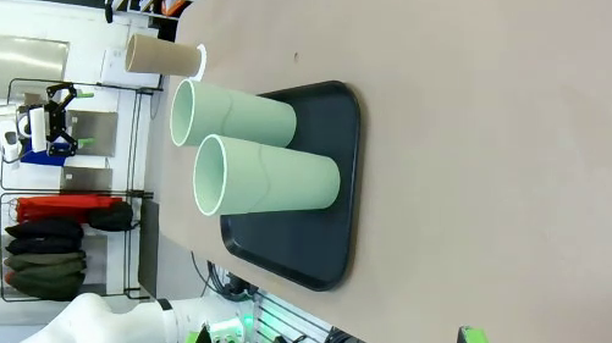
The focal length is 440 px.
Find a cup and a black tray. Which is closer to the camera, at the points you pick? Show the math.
Cup: at (242, 176), depth ≈ 44.1 cm
Black tray: at (302, 245), depth ≈ 59.9 cm
Compare the depths: 44.1 < 59.9
Closer to the camera: cup
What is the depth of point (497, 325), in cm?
36.7
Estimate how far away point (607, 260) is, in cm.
29.0
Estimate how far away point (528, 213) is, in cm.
34.7
